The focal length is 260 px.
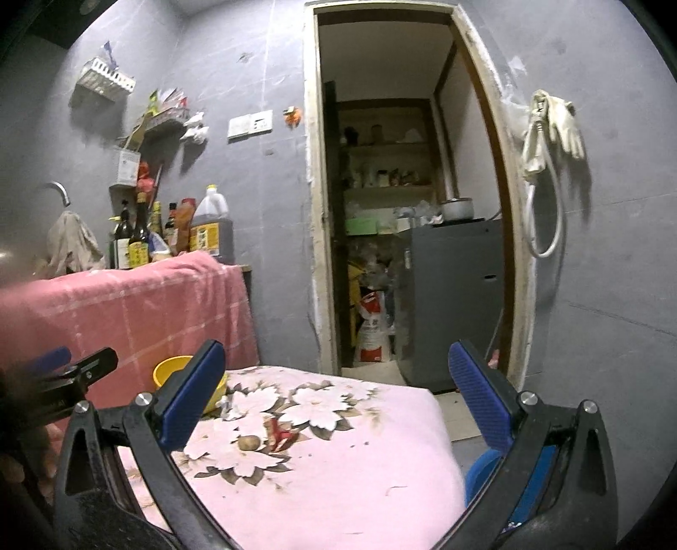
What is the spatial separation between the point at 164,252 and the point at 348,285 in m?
1.156

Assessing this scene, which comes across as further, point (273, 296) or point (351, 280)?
point (351, 280)

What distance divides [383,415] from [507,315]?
30.11 inches

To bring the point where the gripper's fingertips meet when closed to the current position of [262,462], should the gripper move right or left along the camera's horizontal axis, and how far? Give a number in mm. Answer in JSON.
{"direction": "left", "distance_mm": 95}

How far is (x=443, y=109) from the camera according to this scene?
5.479 feet

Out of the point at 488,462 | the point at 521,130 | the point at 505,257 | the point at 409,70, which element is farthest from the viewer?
the point at 409,70

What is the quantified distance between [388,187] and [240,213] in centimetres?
149.2

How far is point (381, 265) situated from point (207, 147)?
1.271 metres

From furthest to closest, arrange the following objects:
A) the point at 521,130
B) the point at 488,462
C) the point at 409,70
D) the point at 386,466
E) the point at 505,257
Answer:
the point at 409,70, the point at 505,257, the point at 521,130, the point at 488,462, the point at 386,466

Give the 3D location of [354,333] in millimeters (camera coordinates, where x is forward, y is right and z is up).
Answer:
(1738, 143, -440)

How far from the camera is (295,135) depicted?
78.7 centimetres

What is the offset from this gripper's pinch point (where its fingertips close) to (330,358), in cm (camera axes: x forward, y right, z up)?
(69.8, -1.1, -26.3)

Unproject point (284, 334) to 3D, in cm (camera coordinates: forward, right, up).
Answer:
(82.5, -16.0, -21.7)

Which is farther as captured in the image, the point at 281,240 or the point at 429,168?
the point at 429,168

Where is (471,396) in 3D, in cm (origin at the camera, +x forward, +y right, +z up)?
(8.4, 5.5, -5.1)

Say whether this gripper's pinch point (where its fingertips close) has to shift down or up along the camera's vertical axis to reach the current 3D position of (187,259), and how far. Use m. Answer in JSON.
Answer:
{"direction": "up", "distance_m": 0.058}

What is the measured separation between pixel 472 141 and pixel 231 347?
1.639 meters

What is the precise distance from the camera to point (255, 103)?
0.791 m

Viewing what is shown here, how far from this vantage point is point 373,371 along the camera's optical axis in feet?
5.062

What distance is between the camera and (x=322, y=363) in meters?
0.824

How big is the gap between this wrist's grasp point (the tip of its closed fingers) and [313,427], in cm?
28.3

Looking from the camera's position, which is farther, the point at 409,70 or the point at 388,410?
the point at 409,70

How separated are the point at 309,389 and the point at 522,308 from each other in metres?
0.783

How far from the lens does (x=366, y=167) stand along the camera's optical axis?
80.01 inches

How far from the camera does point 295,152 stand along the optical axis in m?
0.791

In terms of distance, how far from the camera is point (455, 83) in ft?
4.249

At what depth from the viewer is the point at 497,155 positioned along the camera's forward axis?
786mm
